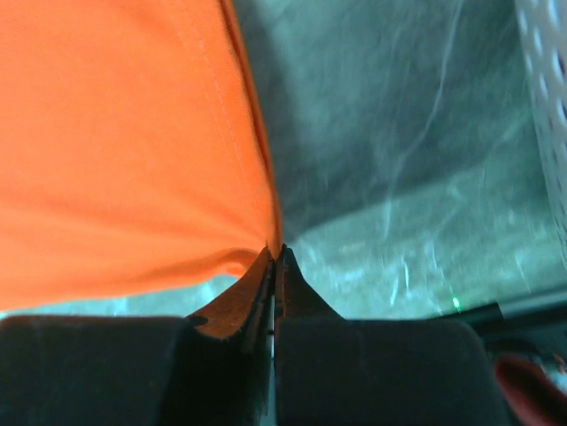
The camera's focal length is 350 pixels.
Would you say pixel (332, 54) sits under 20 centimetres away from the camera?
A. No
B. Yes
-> B
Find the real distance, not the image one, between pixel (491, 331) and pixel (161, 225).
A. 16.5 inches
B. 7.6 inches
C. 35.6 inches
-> B
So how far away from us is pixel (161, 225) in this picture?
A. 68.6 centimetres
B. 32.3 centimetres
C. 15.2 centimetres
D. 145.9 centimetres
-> C
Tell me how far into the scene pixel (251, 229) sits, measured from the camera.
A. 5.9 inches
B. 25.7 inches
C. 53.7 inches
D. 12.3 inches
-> A
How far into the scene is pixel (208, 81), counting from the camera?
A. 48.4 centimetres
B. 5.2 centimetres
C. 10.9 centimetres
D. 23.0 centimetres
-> C
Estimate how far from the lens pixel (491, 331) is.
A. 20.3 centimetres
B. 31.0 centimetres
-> A
